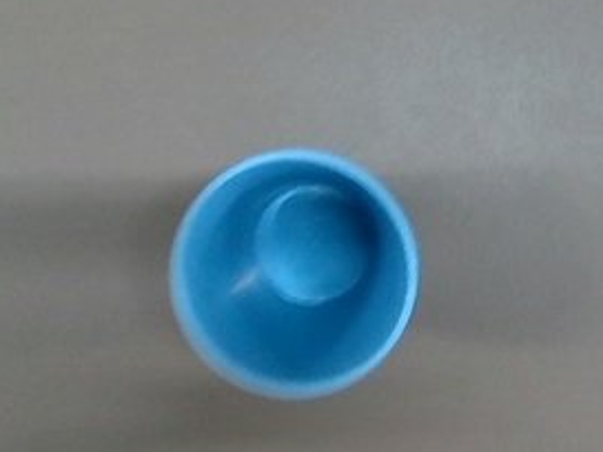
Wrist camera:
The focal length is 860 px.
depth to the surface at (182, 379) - 16.1 in
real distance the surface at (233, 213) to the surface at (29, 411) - 5.9 in
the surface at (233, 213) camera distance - 14.1 in
